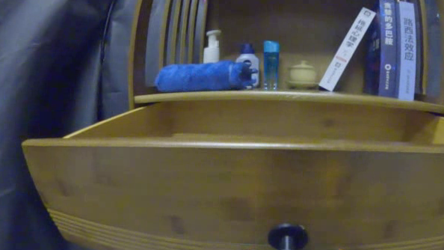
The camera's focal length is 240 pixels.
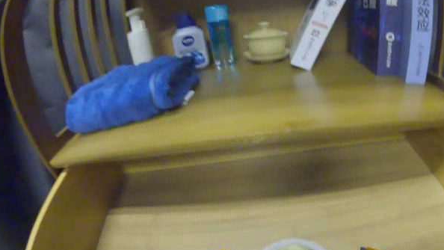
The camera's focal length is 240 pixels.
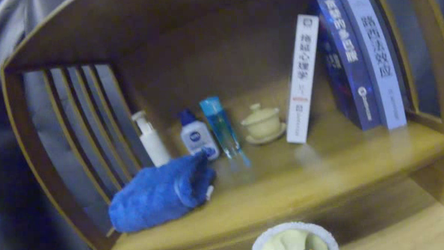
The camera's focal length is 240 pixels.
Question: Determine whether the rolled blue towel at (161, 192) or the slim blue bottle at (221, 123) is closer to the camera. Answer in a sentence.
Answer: Of the two, the rolled blue towel at (161, 192) and the slim blue bottle at (221, 123), the one nearest the camera is the rolled blue towel.

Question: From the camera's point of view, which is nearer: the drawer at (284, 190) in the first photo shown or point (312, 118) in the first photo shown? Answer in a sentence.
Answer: Between the drawer at (284, 190) in the first photo shown and point (312, 118) in the first photo shown, the one that comes first in depth is the drawer at (284, 190) in the first photo shown.

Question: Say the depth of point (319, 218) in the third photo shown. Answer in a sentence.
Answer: Point (319, 218) in the third photo shown lies at roughly 0.357 m from the camera.

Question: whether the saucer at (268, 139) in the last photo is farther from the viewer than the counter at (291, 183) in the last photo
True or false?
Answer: true

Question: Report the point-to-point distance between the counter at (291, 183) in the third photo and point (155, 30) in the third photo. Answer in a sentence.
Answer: Measured point to point, the counter at (291, 183) in the third photo and point (155, 30) in the third photo are 0.485 m apart.

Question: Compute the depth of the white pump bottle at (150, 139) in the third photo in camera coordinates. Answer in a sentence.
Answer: The white pump bottle at (150, 139) in the third photo lies at roughly 0.536 m from the camera.

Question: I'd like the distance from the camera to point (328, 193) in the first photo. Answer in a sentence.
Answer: Looking through the camera, point (328, 193) in the first photo is about 0.124 m away.

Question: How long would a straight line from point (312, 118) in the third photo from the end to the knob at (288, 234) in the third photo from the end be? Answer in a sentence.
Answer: distance from point (312, 118) in the third photo from the end to the knob at (288, 234) in the third photo from the end is roughly 0.315 m

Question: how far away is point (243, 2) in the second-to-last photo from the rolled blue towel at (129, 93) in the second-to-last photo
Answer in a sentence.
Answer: The actual distance between the rolled blue towel at (129, 93) in the second-to-last photo and point (243, 2) in the second-to-last photo is close to 0.344 m.

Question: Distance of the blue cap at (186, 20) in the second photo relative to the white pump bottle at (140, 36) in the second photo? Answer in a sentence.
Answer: The estimated distance from the blue cap at (186, 20) in the second photo to the white pump bottle at (140, 36) in the second photo is 0.095 m.

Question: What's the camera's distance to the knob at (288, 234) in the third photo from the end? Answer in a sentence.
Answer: Seen from the camera, the knob at (288, 234) in the third photo from the end lies at a depth of 0.129 m.

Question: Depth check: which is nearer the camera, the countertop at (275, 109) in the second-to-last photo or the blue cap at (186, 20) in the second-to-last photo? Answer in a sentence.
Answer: Depth-wise, of the countertop at (275, 109) in the second-to-last photo and the blue cap at (186, 20) in the second-to-last photo, the nearer is the countertop.

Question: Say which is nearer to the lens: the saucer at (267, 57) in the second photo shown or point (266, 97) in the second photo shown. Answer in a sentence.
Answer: When the saucer at (267, 57) in the second photo shown and point (266, 97) in the second photo shown are compared by distance to the camera, the closer is point (266, 97) in the second photo shown.

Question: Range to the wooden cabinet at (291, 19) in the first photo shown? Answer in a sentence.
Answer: Measured from the camera, the wooden cabinet at (291, 19) in the first photo shown is 0.653 m away.

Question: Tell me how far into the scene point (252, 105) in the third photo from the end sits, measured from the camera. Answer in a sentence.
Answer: Point (252, 105) in the third photo from the end lies at roughly 0.427 m from the camera.

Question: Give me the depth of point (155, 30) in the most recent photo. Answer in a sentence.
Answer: The distance from the camera to point (155, 30) in the most recent photo is 0.526 m.

